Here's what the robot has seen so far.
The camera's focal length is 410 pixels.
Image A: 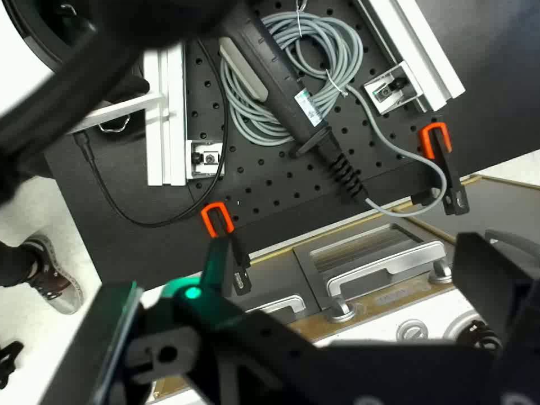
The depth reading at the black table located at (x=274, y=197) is 485 mm.
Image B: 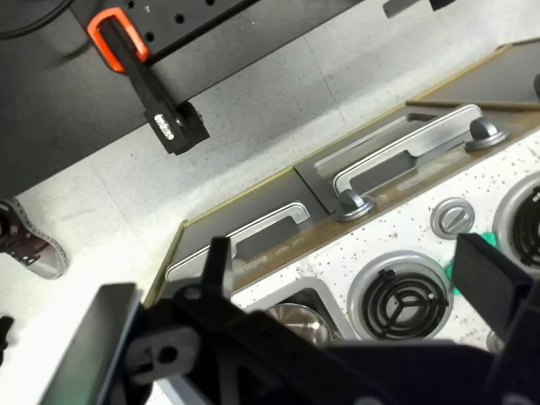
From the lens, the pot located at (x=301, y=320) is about 537 mm away.
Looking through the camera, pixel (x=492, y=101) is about 671 mm away.
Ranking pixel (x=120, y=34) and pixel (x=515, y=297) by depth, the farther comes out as pixel (x=120, y=34).
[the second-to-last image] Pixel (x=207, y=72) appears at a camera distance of 463 mm.
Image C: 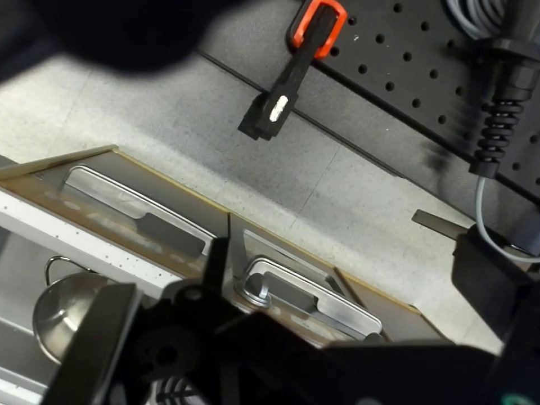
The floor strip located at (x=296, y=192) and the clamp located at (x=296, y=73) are 831 mm apart.
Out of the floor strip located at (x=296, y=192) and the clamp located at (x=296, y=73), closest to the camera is the clamp.
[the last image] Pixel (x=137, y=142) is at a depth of 1045 mm.
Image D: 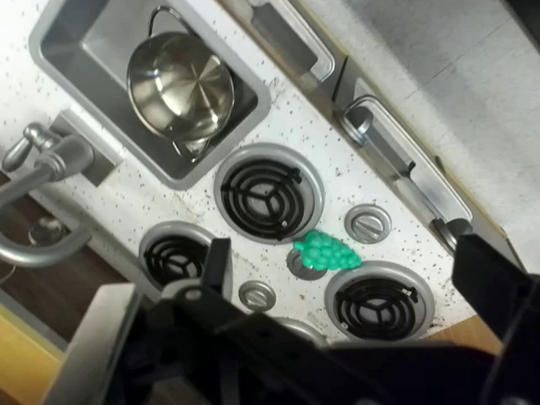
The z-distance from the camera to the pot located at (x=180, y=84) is 482 mm.
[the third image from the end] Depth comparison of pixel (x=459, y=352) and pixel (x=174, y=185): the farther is pixel (x=174, y=185).
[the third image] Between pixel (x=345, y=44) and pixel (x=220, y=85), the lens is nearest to pixel (x=345, y=44).
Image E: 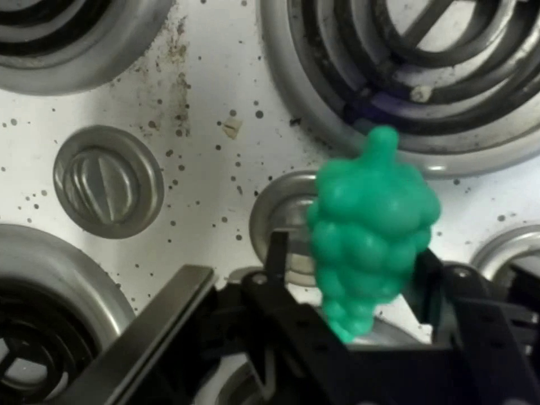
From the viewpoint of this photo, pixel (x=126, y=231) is 199 mm away.
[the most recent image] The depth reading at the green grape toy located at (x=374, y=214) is 127 mm.
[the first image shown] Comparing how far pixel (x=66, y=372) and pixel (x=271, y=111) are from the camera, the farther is pixel (x=271, y=111).
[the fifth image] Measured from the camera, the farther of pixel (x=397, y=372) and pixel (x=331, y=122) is pixel (x=331, y=122).
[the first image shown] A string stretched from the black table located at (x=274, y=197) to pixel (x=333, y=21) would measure 203 mm.
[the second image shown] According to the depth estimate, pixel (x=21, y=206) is 1079 mm from the camera.
